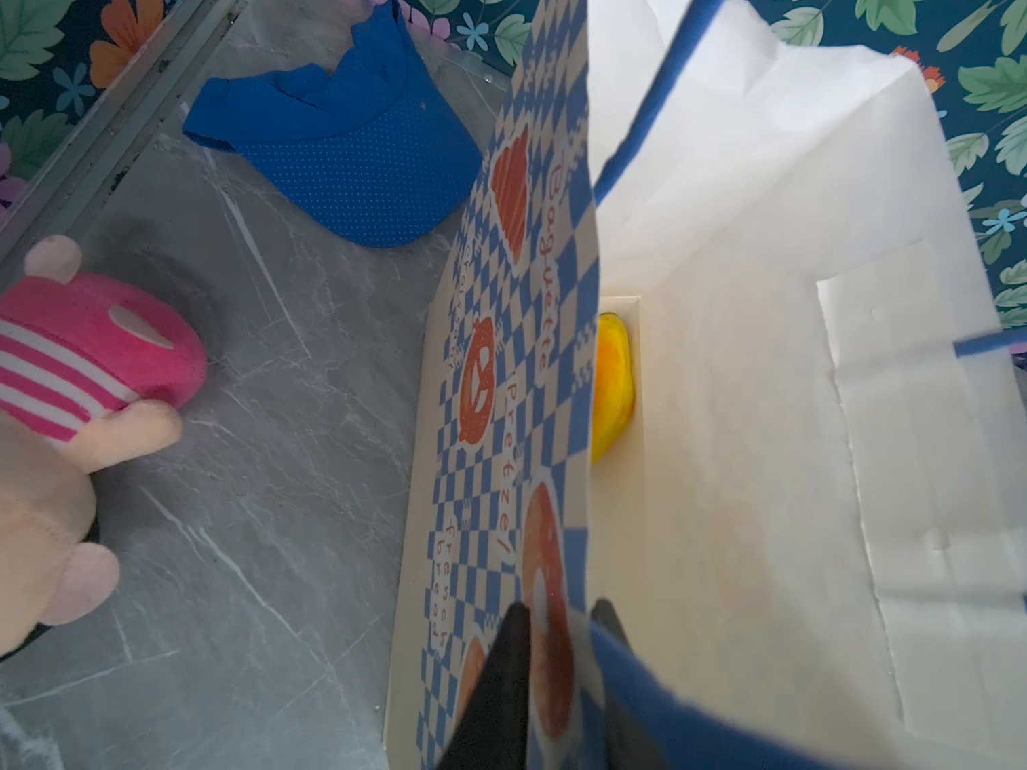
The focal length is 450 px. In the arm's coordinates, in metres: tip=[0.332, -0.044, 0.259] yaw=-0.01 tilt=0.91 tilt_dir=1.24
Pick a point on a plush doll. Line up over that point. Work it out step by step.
Plush doll: at (43, 414)
Spot straight below the gripper: (419, 585)
Error right in the image ≈ -0.185 m
Error up in the image ≈ 0.073 m
Image right, in the arm's axes = (cos(yaw), sin(yaw)) = (cos(-0.01), sin(-0.01)) = (1.000, -0.010)
Image up, in the arm's axes = (-sin(yaw), cos(yaw)) = (0.010, 1.000)
Move = error right · image right + error up · image up = -0.185 · (1.000, -0.010) + 0.073 · (0.010, 1.000) = (-0.184, 0.075) m
Goal = tip + move = (0.332, -0.044) + (-0.184, 0.075) = (0.148, 0.031) m
Length of the move = √((-0.184)² + 0.075²) = 0.199 m
Lined up already (within 0.02 m)? 0.199 ≥ 0.02, so no
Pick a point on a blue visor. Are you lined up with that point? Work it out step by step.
Blue visor: at (346, 146)
Spot straight below the gripper: (419, 585)
Error right in the image ≈ -0.088 m
Error up in the image ≈ 0.279 m
Image right, in the arm's axes = (cos(yaw), sin(yaw)) = (cos(-0.01), sin(-0.01)) = (1.000, -0.010)
Image up, in the arm's axes = (-sin(yaw), cos(yaw)) = (0.010, 1.000)
Move = error right · image right + error up · image up = -0.088 · (1.000, -0.010) + 0.279 · (0.010, 1.000) = (-0.085, 0.280) m
Goal = tip + move = (0.332, -0.044) + (-0.085, 0.280) = (0.247, 0.236) m
Length of the move = √((-0.085)² + 0.280²) = 0.293 m
Lined up (within 0.02 m)? 0.293 ≥ 0.02, so no
